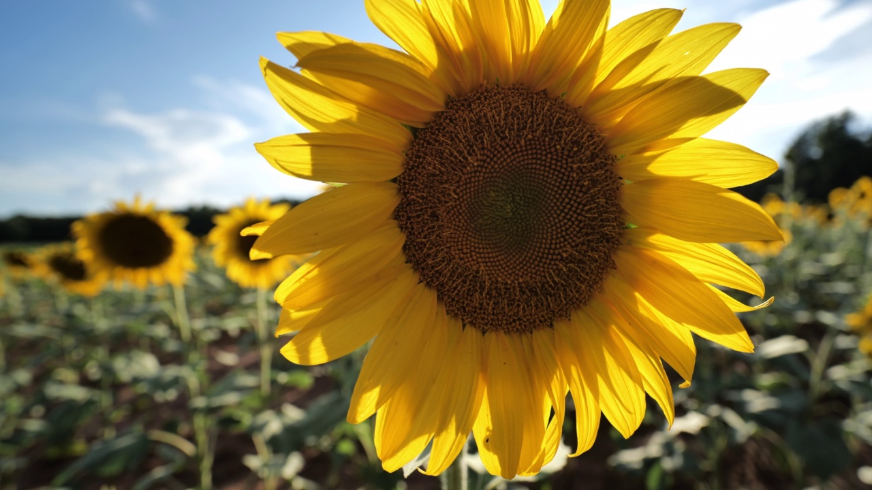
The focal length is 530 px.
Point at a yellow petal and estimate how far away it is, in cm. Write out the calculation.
Position in the image: (414, 403)
Edges: (390, 470), (444, 307)
Span in the image = √((444 - 390)² + (470 - 307)²) = 172 px
Actual span ≈ 8.7 cm
Distance from the camera = focal length · actual span / span in the image = 530 · 8.7 / 172 = 26.8 cm
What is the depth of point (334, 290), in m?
0.260
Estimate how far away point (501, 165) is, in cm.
28.1
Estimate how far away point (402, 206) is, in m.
0.275
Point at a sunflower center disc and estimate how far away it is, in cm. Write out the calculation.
Position in the image: (510, 208)
Edges: (492, 86), (528, 331)
Span in the image = √((528 - 492)² + (331 - 86)²) = 248 px
Actual span ≈ 13.1 cm
Distance from the camera = focal length · actual span / span in the image = 530 · 13.1 / 248 = 28.0 cm
